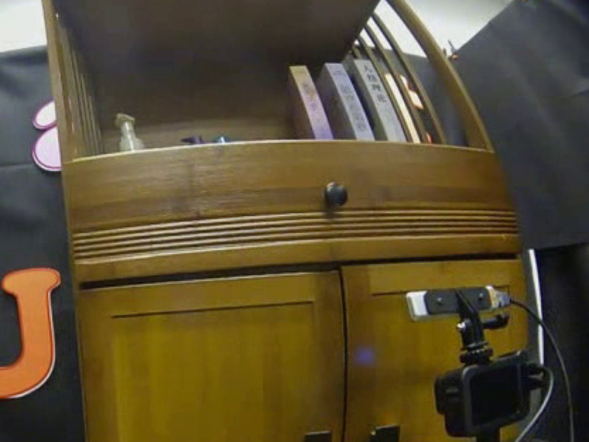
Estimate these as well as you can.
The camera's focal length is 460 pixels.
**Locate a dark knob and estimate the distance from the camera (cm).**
(336, 195), 47.2 cm

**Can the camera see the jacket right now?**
No

